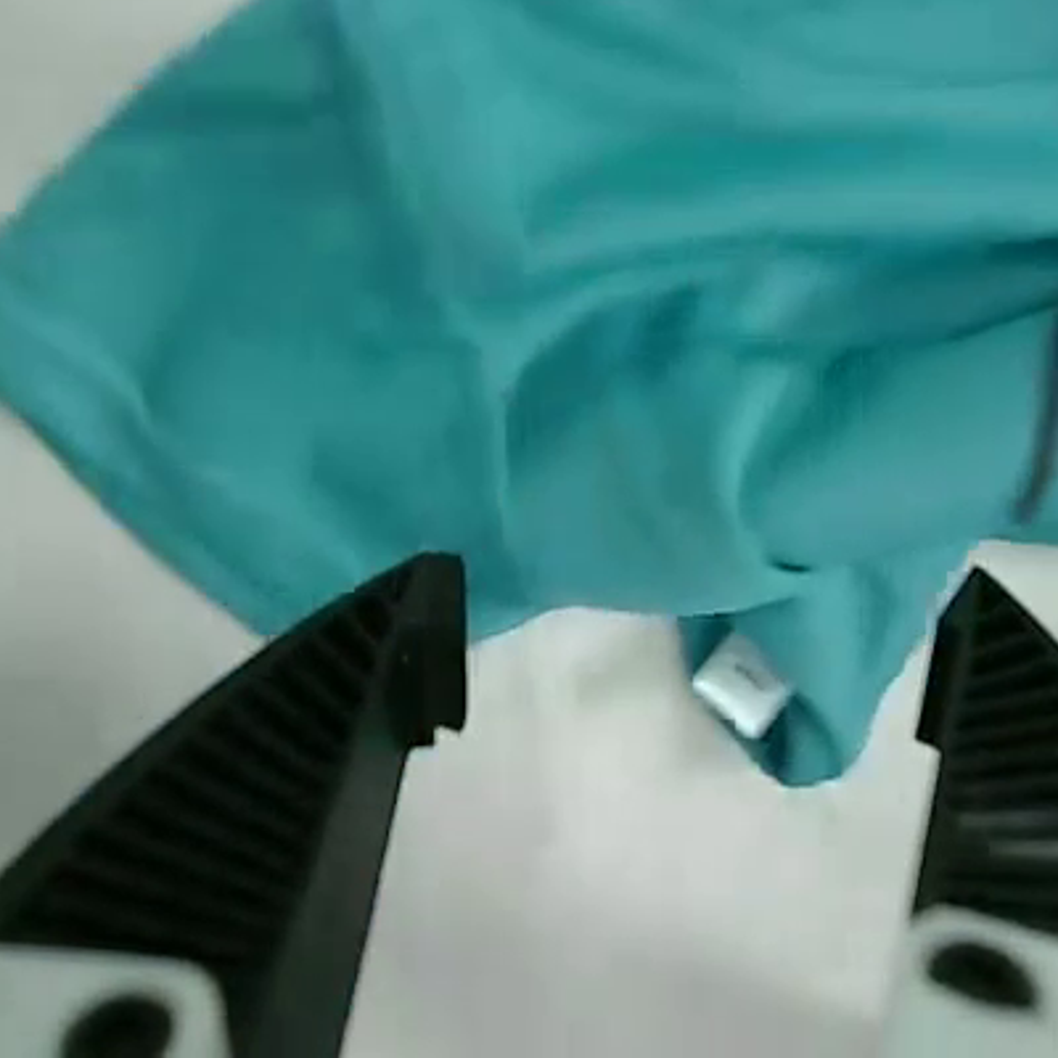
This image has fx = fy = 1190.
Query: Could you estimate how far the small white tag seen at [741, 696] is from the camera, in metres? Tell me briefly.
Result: The small white tag seen at [741, 696] is at a depth of 0.241 metres.
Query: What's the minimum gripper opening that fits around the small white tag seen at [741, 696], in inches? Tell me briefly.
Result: To fit around the small white tag seen at [741, 696], the fingers should spread 0.8 inches.
